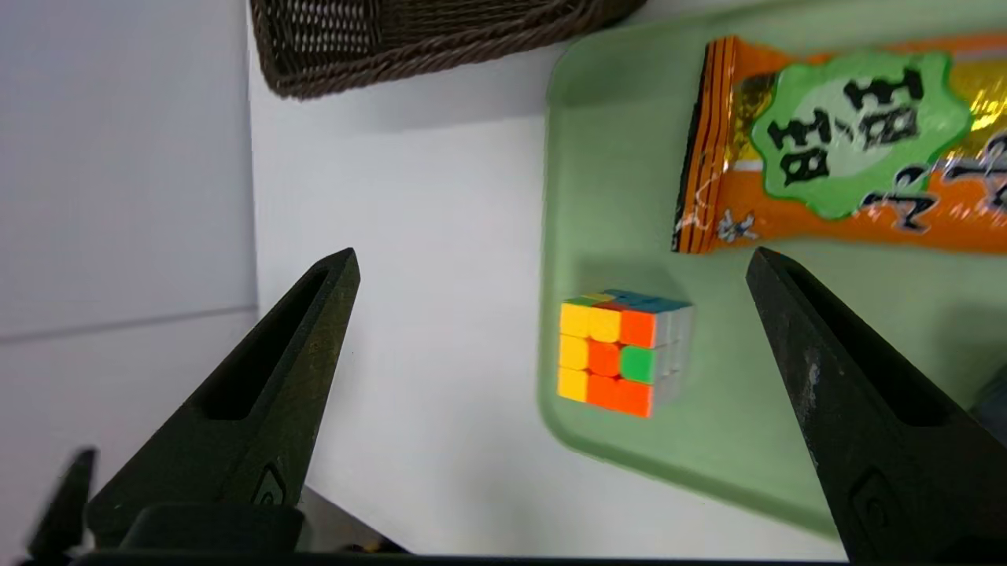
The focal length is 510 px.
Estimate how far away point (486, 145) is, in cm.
38.3
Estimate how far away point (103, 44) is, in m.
0.486
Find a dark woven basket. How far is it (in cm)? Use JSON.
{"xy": [337, 44], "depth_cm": 39.9}
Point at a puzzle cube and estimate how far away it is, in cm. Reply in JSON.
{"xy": [624, 328], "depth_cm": 26.5}
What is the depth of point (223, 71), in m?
0.573
